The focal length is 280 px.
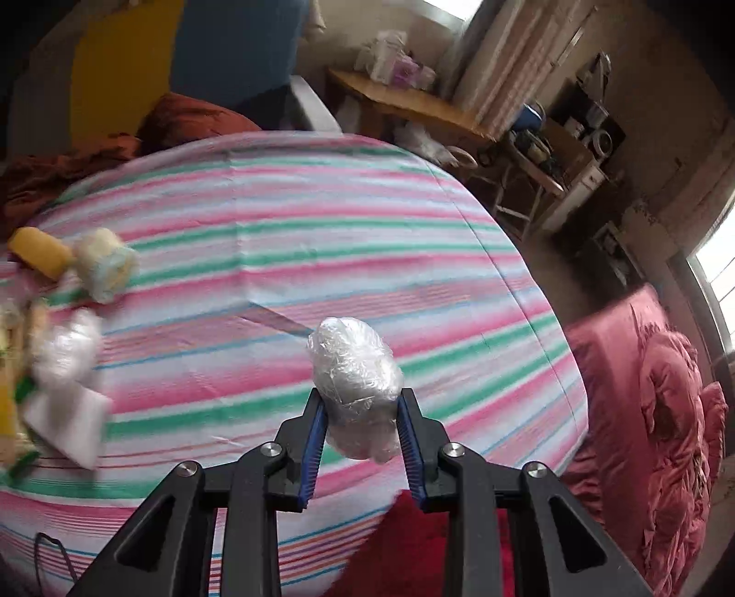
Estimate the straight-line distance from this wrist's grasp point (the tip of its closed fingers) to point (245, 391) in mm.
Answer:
106

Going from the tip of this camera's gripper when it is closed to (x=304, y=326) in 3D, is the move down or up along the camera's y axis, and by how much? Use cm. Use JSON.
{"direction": "up", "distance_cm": 3.2}

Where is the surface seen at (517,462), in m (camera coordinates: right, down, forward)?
(0.155, 0.140, 0.223)

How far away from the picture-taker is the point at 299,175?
340 mm

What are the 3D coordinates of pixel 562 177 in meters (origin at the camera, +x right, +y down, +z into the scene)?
(1.297, -0.926, 1.290)

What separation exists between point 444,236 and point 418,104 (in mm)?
731

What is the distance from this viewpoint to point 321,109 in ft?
1.721

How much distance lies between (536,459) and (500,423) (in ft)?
0.223

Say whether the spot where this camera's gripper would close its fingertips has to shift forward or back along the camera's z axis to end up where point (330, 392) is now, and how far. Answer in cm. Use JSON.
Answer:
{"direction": "back", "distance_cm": 2.1}

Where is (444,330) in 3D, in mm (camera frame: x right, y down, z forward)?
(84, 10, 277)

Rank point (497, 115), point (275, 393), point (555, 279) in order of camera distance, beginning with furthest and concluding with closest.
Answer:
point (555, 279) > point (497, 115) > point (275, 393)

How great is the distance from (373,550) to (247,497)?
14.6cm

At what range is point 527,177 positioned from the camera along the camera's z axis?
142.4 cm

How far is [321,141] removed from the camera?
385 millimetres

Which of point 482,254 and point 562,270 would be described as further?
point 562,270

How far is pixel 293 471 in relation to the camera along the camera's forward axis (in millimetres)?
67

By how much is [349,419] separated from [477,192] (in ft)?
6.065

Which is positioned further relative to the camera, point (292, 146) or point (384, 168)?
point (384, 168)

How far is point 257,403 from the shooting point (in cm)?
18.8

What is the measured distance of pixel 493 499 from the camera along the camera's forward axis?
5.4 cm

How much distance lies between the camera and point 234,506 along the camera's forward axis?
0.051 meters

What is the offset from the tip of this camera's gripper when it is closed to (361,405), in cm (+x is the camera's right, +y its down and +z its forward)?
(-0.1, -0.4, -2.3)

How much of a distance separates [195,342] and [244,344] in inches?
1.63

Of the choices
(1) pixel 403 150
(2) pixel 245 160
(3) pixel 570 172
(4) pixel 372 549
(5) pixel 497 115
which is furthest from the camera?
(3) pixel 570 172

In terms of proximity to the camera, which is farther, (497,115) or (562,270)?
(562,270)

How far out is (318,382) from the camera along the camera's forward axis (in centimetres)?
11.2

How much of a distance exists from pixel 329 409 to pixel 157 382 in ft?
0.504
